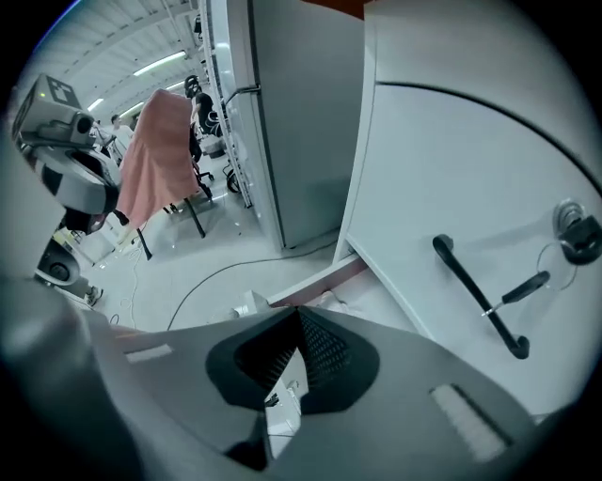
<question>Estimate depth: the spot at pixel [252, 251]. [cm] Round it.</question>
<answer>82 centimeters</answer>
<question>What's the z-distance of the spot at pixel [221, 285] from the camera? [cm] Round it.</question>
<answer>69 centimeters</answer>
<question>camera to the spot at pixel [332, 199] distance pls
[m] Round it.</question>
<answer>0.65 meters</answer>
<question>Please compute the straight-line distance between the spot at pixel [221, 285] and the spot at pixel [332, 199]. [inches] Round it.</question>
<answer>28 inches</answer>
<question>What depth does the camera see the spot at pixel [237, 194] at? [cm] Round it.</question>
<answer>125 centimeters</answer>
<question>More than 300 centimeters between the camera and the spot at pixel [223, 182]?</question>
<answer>No</answer>
